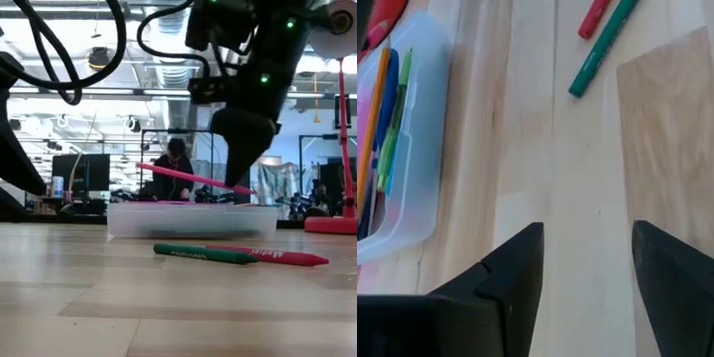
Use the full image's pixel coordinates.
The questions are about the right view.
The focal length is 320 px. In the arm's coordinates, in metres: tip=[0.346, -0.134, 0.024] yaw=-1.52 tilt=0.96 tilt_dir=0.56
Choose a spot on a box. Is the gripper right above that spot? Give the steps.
Box: pixel (405, 149)
Where the gripper would land: (632, 256)
Error right in the picture ≈ -0.150 m
Error up in the picture ≈ 0.091 m
Picture right, in the arm's axes = (cos(yaw), sin(yaw)) = (cos(-1.52), sin(-1.52)) = (0.051, -0.999)
Picture up, in the arm's axes = (-sin(yaw), cos(yaw)) = (0.999, 0.051)
Move = error right × picture right + error up × picture up = -0.150 × (0.051, -0.999) + 0.091 × (0.999, 0.051) = (0.083, 0.154) m
Target = tip + move = (0.346, -0.134) + (0.083, 0.154) = (0.429, 0.020) m
Distance to move = √(0.083² + 0.154²) = 0.175 m
Lined up (within 0.02 m)? 0.175 ≥ 0.02, so no
